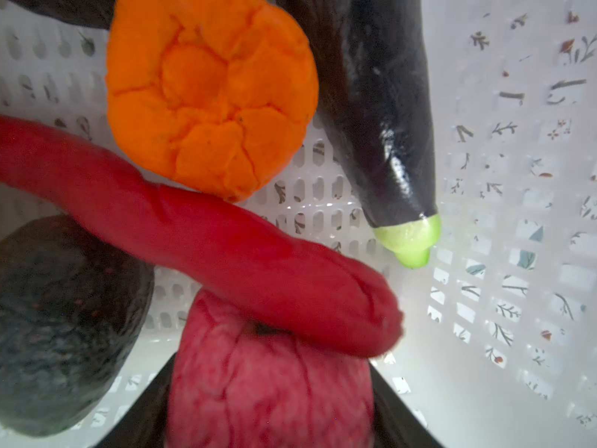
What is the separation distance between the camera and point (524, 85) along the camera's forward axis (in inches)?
3.77

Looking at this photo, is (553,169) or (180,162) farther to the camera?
(553,169)

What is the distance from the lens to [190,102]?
6.0cm

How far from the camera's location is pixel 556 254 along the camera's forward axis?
94mm

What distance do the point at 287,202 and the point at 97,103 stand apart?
0.10 metres

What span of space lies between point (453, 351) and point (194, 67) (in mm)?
156

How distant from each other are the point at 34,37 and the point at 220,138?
0.10 metres

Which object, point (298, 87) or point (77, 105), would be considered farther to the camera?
point (77, 105)

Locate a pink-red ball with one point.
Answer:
(267,407)

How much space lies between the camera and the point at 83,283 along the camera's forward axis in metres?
0.07

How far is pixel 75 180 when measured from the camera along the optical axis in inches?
2.69

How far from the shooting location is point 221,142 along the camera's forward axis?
0.209 feet

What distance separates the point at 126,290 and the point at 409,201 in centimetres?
11.0

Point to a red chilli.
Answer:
[202, 240]

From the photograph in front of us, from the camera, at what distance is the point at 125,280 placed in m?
0.08

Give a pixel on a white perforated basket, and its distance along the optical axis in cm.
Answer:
[511,232], 10.4 cm

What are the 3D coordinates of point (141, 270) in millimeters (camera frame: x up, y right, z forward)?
(-17, -62, 92)

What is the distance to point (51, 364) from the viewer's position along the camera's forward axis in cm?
7.0

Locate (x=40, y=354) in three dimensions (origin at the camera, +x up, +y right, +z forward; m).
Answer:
(-0.039, -0.081, 0.069)

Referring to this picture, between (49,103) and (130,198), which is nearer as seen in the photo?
(130,198)
